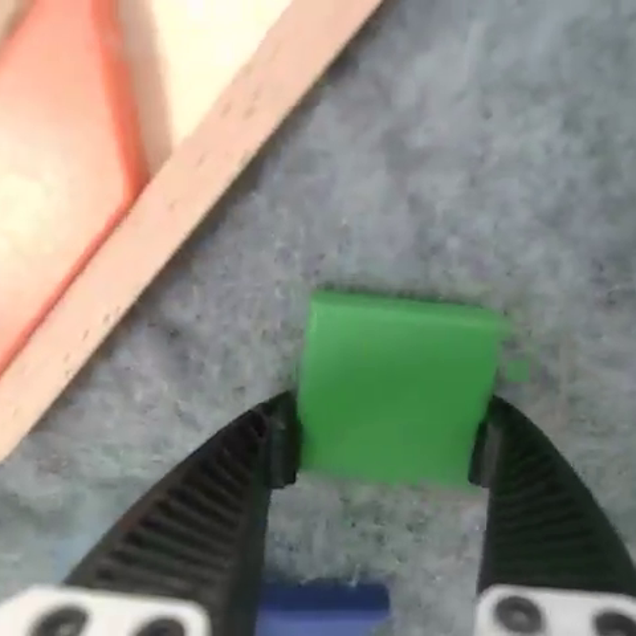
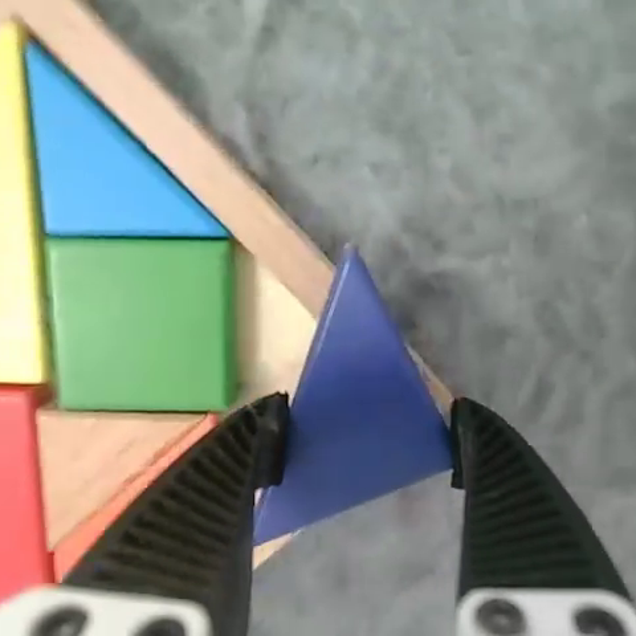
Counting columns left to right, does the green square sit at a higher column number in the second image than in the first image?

no

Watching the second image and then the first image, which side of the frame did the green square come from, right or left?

left

